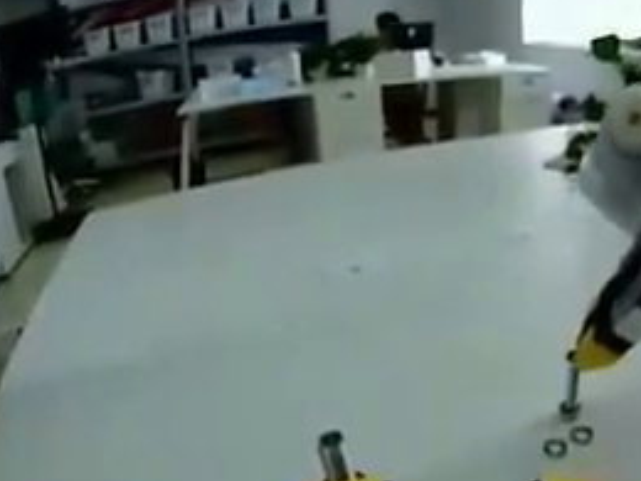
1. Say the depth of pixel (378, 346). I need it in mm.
514 millimetres
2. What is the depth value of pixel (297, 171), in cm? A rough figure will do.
120 centimetres
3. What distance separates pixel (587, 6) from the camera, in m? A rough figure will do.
3.08 metres
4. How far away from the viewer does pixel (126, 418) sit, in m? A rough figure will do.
0.46 metres
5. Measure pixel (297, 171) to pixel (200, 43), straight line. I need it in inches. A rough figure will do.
182 inches
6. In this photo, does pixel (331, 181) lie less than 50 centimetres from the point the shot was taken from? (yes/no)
no
